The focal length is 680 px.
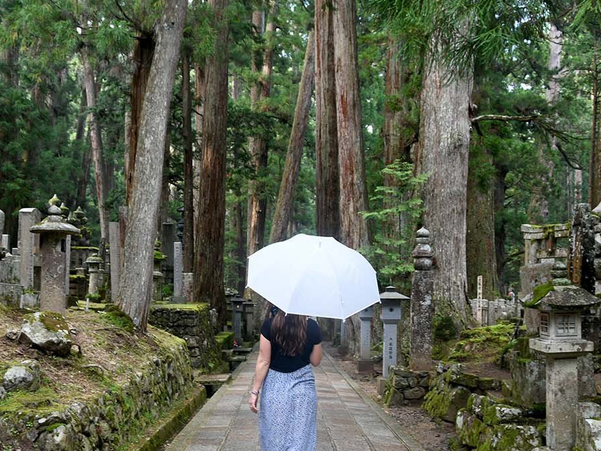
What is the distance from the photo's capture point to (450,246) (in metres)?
12.8

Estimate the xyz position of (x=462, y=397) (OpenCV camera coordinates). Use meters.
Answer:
(2.01, 2.14, 8.45)

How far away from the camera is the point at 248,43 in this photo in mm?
20888

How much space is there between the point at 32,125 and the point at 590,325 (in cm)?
1984

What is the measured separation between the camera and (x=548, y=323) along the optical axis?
18.4 ft

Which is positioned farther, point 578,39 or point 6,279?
point 578,39

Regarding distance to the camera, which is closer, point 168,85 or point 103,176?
point 168,85

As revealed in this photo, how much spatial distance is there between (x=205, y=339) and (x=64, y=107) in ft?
61.7

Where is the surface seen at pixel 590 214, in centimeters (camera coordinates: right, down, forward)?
(355, -13, 850)

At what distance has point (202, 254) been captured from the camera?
18327 millimetres

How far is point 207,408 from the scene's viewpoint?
9.28 m

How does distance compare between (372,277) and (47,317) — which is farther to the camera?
(47,317)

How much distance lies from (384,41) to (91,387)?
16.6m

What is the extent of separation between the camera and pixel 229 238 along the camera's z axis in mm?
40219

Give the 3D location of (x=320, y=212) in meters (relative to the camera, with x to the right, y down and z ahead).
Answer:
(0.56, -0.35, 19.60)

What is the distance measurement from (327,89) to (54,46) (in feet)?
26.0

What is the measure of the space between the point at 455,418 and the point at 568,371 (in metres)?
3.11

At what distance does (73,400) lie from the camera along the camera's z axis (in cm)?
563

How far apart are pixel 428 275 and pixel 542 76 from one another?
60.6ft

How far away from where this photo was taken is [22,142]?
21942 millimetres

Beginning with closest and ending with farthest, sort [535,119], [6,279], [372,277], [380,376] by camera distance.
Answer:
[372,277], [6,279], [380,376], [535,119]

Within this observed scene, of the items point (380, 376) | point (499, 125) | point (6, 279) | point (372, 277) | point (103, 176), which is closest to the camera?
point (372, 277)

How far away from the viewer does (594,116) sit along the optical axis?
1820cm
